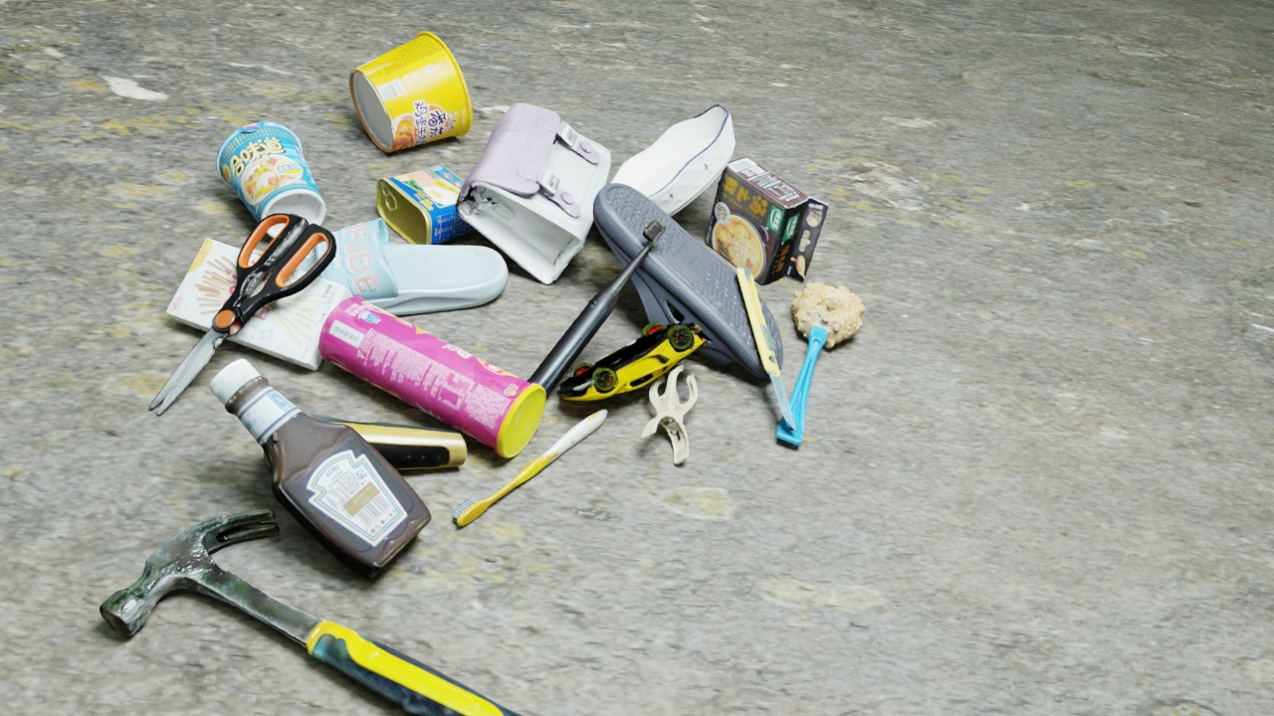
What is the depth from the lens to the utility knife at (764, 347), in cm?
93.1
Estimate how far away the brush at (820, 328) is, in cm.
97.0
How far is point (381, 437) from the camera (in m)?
0.750
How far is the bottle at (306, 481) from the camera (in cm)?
71.6
